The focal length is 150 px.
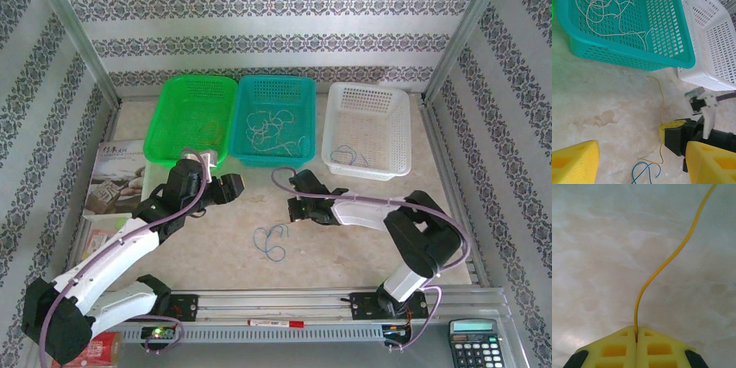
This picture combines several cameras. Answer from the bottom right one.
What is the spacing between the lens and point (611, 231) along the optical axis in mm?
112

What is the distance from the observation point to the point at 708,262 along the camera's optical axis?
10.3cm

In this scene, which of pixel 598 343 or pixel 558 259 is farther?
pixel 558 259

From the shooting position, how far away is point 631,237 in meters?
0.110

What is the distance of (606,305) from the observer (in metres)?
0.108

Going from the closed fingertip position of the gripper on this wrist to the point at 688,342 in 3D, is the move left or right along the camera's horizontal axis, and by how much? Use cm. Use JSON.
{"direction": "right", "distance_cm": 3.5}

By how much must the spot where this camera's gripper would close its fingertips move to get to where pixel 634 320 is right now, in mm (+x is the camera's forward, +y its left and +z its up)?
(10, 1, 6)

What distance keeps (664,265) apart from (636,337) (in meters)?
0.051

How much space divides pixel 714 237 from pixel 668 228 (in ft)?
0.103

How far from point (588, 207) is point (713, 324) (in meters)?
0.124

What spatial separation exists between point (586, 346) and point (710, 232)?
101mm

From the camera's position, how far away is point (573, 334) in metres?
0.109

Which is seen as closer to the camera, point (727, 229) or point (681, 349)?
point (681, 349)

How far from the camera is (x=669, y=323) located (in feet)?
0.336

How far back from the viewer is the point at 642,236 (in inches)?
4.29

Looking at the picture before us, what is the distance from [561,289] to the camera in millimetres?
113

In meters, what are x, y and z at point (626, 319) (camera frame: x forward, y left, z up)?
(0.106, 0.012, -0.031)

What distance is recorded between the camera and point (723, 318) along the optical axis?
0.325ft

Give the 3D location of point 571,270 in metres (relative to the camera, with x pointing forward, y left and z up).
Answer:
(0.113, 0.056, 0.005)

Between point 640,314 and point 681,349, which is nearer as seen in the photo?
point 681,349

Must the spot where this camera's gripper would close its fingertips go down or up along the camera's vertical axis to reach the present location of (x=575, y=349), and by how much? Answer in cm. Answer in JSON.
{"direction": "down", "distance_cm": 1.9}

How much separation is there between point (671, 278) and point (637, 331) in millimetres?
43

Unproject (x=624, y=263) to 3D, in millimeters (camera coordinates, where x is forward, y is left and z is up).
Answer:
(109, 14, 9)

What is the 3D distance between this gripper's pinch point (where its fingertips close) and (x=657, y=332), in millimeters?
19

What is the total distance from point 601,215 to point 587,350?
0.308 feet
